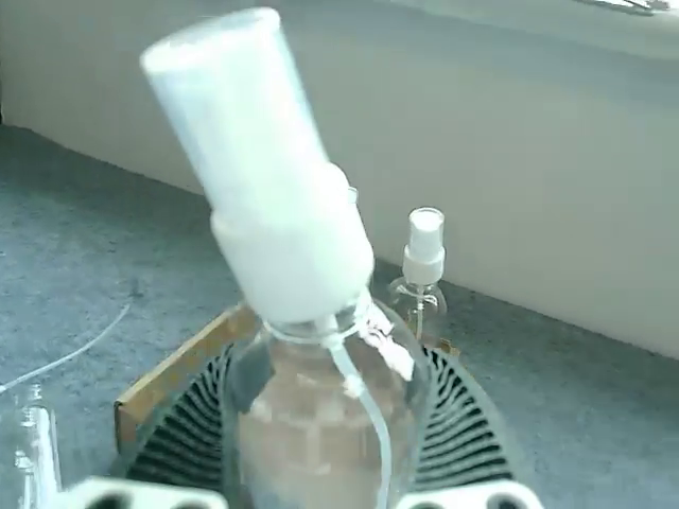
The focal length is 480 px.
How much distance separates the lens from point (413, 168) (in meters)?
0.468

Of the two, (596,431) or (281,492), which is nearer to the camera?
(281,492)

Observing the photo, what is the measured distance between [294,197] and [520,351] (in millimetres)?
384

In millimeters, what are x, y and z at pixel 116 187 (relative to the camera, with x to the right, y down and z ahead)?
(-276, -79, 560)

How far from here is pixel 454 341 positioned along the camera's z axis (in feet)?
1.337

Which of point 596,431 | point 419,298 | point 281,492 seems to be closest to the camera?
point 281,492

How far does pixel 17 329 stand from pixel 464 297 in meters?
0.373

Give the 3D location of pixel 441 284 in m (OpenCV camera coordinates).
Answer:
(0.092, 0.030, 0.490)

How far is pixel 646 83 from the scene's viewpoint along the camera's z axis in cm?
36.8

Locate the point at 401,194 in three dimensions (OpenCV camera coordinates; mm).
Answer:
(50, -61, 483)

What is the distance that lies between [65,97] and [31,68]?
0.208ft

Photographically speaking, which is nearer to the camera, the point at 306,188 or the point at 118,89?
the point at 306,188

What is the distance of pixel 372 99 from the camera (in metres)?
0.458

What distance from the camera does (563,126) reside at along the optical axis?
40.3cm

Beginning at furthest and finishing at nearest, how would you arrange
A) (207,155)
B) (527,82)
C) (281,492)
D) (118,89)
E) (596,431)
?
(118,89)
(527,82)
(596,431)
(281,492)
(207,155)

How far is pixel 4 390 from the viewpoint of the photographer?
0.288 m

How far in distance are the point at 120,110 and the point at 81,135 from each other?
83 millimetres

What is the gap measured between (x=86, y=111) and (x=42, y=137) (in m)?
0.102

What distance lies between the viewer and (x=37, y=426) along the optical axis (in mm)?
270

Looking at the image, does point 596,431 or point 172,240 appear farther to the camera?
point 172,240

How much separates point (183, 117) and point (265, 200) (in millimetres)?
16

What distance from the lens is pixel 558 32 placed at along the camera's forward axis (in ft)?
1.203

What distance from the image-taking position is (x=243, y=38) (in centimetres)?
6.3
